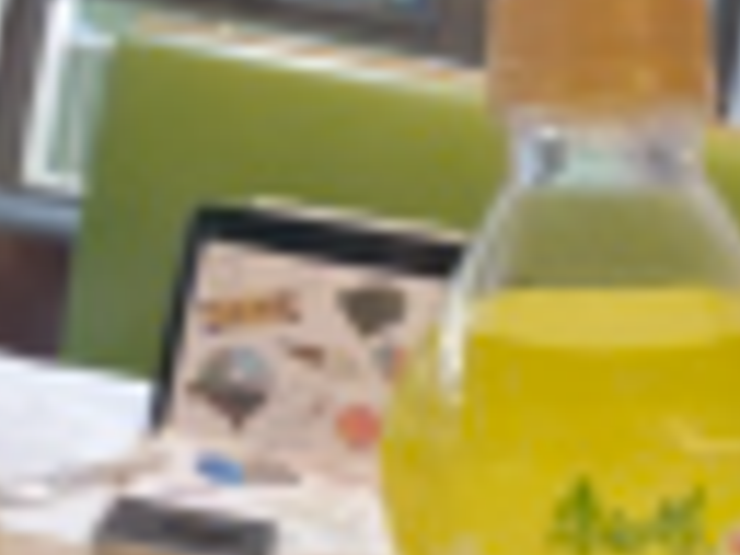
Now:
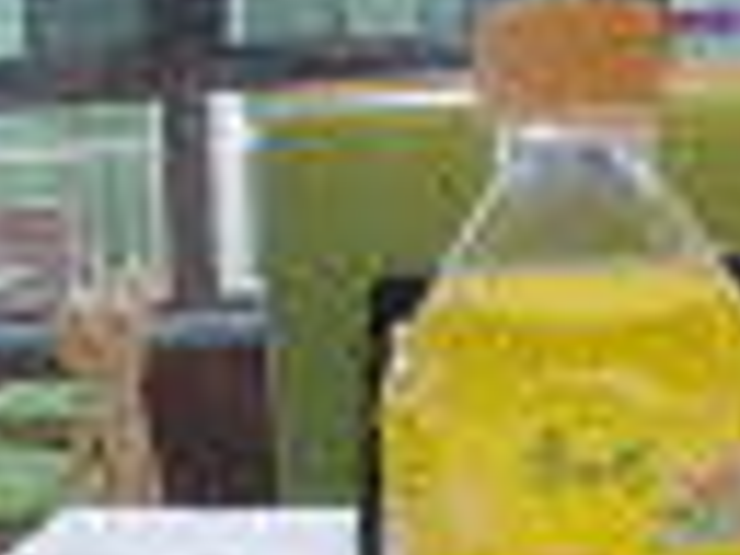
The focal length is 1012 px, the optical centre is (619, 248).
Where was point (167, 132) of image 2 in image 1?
[7, 15]
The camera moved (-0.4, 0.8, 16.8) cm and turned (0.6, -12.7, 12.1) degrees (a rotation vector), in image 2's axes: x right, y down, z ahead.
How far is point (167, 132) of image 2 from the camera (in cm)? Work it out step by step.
Match in image 1: (7, 15)
Lens distortion: too large to triangulate
Depth ≈ 267.6 cm
